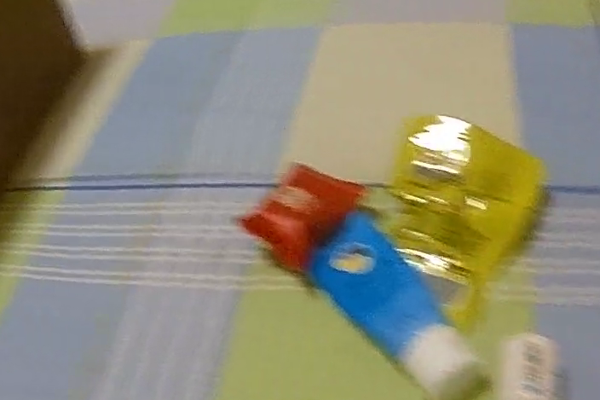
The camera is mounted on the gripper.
Is it false or true that the small white bottle at (533, 391) lies on the side of the red packet at (310, 203) opposite the left?
A. false B. true
B.
Sliding the small white bottle at (533, 391) toward the red packet at (310, 203)? Push it right or left, as the camera sees it?
A. right B. left
B.
